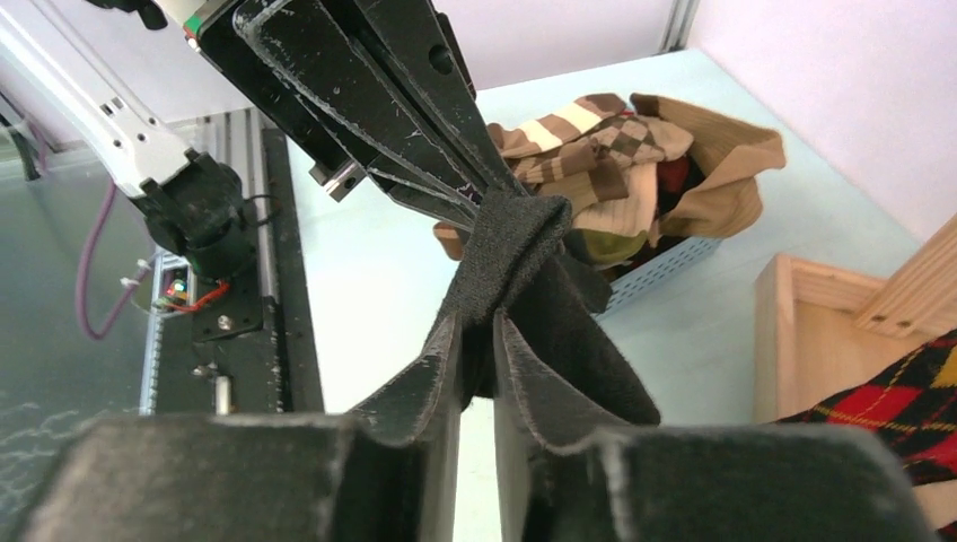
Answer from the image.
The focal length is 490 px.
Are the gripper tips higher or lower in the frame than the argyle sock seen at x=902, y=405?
Higher
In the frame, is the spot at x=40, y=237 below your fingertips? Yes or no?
No
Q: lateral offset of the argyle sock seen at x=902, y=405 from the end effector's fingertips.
Right by 14.7 cm
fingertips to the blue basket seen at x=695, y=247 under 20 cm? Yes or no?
No
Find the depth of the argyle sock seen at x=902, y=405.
Around 16.6 cm
